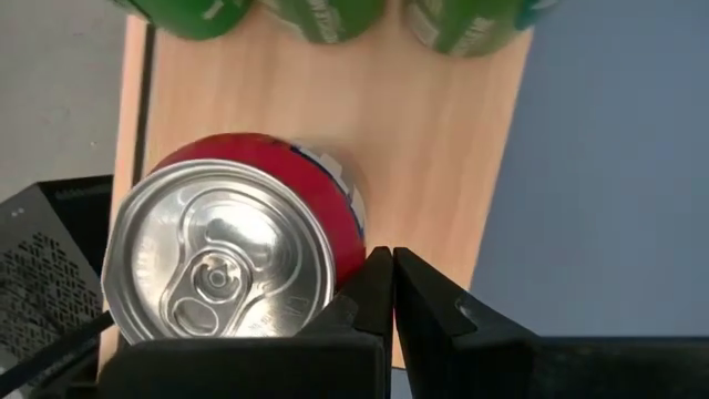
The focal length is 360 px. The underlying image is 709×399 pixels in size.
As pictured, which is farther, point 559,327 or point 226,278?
point 559,327

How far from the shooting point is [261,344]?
0.035 meters

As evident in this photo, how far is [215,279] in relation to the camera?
0.305 ft

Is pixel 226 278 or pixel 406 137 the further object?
pixel 406 137

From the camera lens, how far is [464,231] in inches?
7.35

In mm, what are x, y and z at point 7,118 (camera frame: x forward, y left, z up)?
(1062, 1047, 256)

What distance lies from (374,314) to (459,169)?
13.3cm

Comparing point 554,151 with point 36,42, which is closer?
point 554,151

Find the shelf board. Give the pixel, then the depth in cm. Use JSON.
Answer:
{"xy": [443, 133], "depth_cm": 18.2}

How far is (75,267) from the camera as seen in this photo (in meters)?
0.565

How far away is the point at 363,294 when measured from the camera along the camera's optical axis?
0.242 feet

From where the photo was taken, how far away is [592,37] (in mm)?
214

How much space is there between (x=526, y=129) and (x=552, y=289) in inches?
4.16

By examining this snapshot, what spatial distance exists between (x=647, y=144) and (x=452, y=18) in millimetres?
172

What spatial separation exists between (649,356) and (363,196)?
0.514 ft

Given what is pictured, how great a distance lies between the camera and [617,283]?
0.230 metres

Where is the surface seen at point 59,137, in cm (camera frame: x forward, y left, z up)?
(106.3, 89.5, 19.7)

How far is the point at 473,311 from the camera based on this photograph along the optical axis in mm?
66
